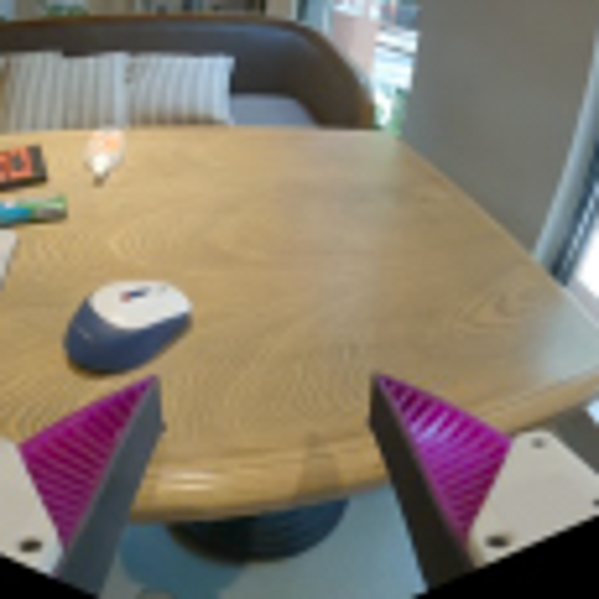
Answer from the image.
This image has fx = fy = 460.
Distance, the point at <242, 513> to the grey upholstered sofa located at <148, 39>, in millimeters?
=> 1599 mm
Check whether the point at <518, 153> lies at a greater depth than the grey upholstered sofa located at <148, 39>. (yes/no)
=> no
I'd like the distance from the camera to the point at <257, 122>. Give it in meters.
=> 1.302 m
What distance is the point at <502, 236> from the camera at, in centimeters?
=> 58.0 cm
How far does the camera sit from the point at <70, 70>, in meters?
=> 1.216 m
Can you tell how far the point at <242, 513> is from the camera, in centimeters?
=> 28.1 cm
